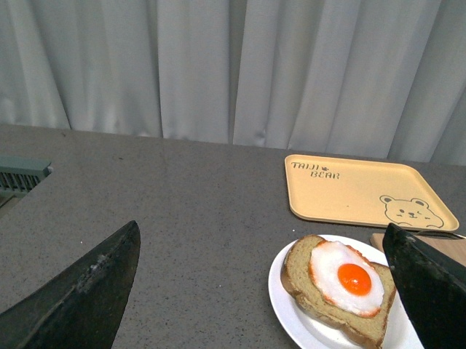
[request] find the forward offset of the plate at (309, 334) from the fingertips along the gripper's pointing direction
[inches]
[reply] 4.6 in
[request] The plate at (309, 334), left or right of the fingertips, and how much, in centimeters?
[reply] 7.8 cm right
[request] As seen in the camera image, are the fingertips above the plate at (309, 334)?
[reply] yes
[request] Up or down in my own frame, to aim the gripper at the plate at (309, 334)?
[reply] down
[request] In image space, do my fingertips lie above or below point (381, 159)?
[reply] below
